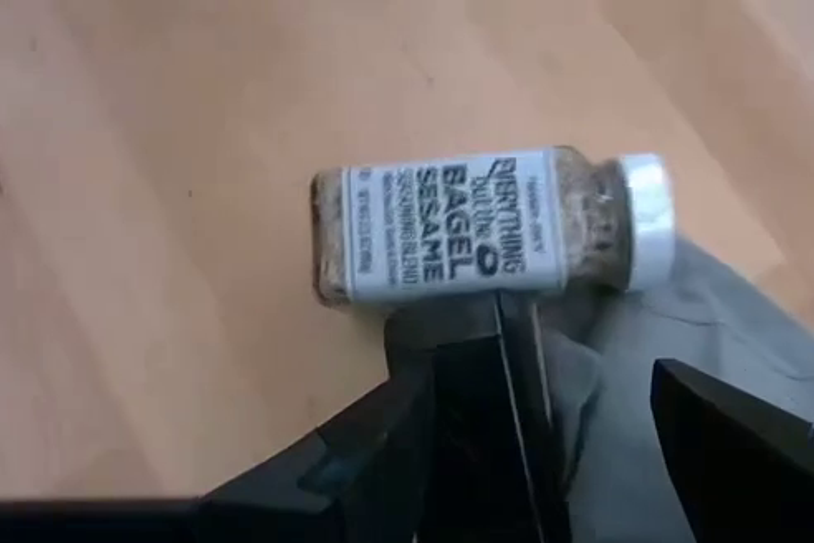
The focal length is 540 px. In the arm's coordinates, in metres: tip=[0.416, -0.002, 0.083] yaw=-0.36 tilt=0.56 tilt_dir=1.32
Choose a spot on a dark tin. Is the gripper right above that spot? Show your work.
Dark tin: at (487, 432)
Where the gripper would land: (537, 388)
Error right in the image ≈ -0.010 m
Error up in the image ≈ -0.009 m
Image right, in the arm's axes = (cos(yaw), sin(yaw)) = (cos(-0.36), sin(-0.36)) = (0.936, -0.352)
Image up, in the arm's axes = (-sin(yaw), cos(yaw)) = (0.352, 0.936)
Move = error right × image right + error up × image up = -0.010 × (0.936, -0.352) + (-0.009) × (0.352, 0.936) = (-0.013, -0.005) m
Target = tip + move = (0.416, -0.002) + (-0.013, -0.005) = (0.403, -0.007) m
Distance to move = √((-0.013)² + (-0.005)²) = 0.014 m
Lined up (within 0.02 m)? 0.014 < 0.02, so yes
